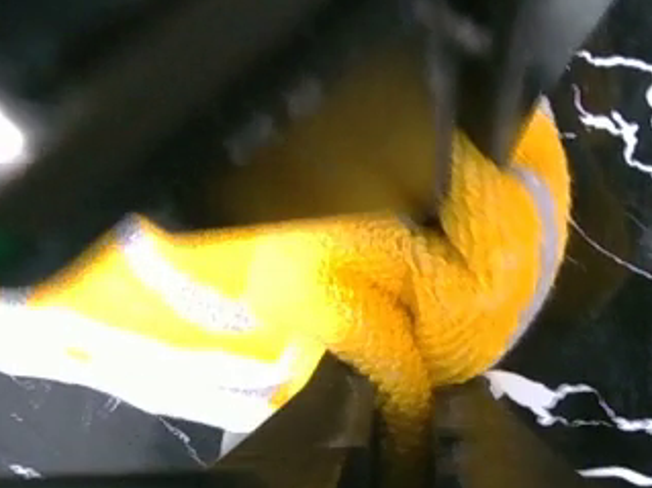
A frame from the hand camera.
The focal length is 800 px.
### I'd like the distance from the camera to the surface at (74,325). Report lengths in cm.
18.4 cm.

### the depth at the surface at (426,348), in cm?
11.5 cm.

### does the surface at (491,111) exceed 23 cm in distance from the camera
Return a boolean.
False

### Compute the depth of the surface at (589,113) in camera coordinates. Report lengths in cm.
15.3 cm.

